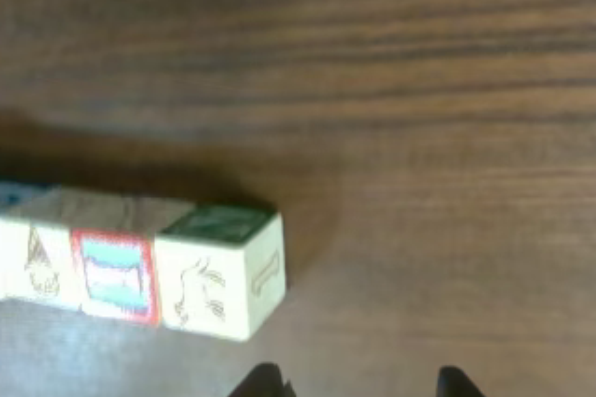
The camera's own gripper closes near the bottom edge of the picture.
Q1. If I wanted my jaws lined up with the butterfly block located at (220, 248), how far would I slide sideways in mm? Return JSON. Count left as positive.
A1. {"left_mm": 39}

Q2. Tell me how much farther the gripper must advance to line up with the butterfly block located at (220, 248). [mm] Return JSON.
A2. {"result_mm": 76}

